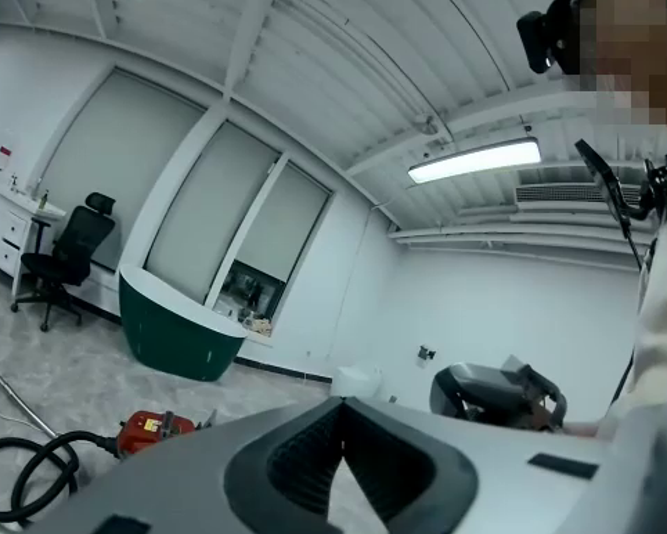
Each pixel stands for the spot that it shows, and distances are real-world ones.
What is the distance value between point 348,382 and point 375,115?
287.6 cm

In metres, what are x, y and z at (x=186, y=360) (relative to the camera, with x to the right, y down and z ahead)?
(-1.225, 0.730, 1.411)

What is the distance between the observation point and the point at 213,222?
221.3 cm

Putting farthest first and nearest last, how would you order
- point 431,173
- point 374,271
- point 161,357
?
point 374,271
point 431,173
point 161,357

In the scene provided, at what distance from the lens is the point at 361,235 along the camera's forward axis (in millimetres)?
3026

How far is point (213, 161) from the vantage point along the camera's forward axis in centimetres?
217.2

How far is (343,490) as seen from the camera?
0.893 meters

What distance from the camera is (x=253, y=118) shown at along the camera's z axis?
2.222 meters

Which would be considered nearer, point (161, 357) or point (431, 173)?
point (161, 357)

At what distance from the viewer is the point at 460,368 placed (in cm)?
12.2

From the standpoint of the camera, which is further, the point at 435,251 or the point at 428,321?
the point at 435,251

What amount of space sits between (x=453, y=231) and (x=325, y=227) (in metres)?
1.590

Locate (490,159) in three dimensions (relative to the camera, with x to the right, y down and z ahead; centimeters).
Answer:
(118.6, -86.7, 133.2)

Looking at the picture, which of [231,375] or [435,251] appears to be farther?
[435,251]

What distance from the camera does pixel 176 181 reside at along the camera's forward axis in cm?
186.7

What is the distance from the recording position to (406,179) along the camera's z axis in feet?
8.094

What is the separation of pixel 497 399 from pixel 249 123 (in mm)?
2989

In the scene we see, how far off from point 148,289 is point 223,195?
129.1cm

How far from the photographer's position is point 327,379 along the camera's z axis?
9.253 ft

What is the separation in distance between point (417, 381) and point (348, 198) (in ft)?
8.395

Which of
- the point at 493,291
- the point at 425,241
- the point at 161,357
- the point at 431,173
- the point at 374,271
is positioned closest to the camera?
the point at 161,357

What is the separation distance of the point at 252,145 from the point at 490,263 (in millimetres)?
3210

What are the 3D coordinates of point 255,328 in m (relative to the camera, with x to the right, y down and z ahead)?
(-0.950, 0.726, 2.368)
